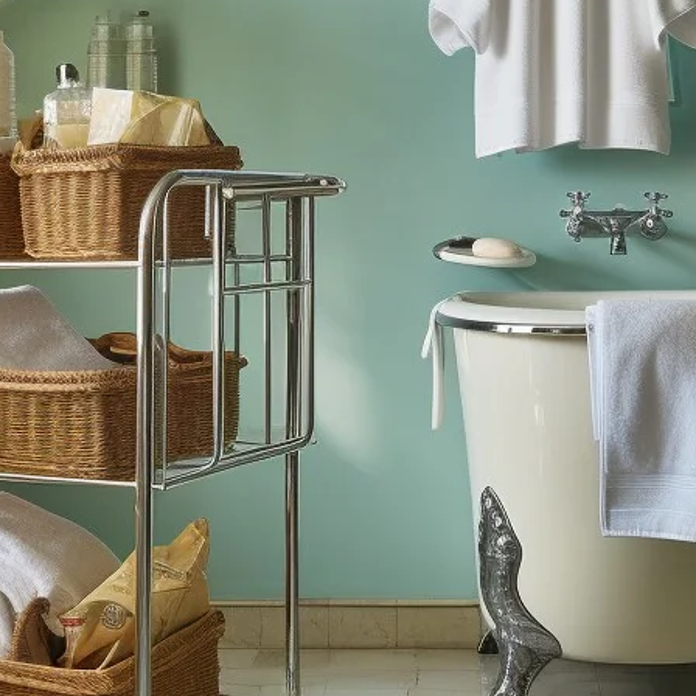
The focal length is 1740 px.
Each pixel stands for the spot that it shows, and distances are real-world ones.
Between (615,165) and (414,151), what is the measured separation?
411 mm

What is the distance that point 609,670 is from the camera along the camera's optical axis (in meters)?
3.54

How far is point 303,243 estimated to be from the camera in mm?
2568

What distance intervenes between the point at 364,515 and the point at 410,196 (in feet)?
2.21

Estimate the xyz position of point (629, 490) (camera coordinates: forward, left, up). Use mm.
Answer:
(2943, -465, -235)

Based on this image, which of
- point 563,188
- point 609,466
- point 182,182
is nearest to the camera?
point 182,182

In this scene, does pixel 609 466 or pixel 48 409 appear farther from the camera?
pixel 609 466

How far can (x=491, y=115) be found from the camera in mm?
3478

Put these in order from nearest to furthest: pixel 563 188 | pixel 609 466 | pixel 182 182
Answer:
pixel 182 182 < pixel 609 466 < pixel 563 188

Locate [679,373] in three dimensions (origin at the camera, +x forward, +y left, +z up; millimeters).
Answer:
(2906, -541, -41)

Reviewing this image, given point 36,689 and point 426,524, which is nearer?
point 36,689

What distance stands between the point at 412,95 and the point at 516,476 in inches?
36.0

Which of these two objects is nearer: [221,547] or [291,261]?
[291,261]

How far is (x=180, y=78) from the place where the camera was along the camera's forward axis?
12.0 feet

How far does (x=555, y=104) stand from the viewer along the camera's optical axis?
11.3 feet

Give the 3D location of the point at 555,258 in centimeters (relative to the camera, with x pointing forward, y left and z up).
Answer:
(362, -42, 18)

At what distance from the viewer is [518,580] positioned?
313 cm

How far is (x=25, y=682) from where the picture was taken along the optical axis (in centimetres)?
228

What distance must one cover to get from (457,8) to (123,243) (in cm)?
139

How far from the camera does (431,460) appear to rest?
3682mm

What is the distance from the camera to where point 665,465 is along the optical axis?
2930 mm

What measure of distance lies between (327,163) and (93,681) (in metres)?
1.63

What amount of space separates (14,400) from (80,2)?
1610 mm
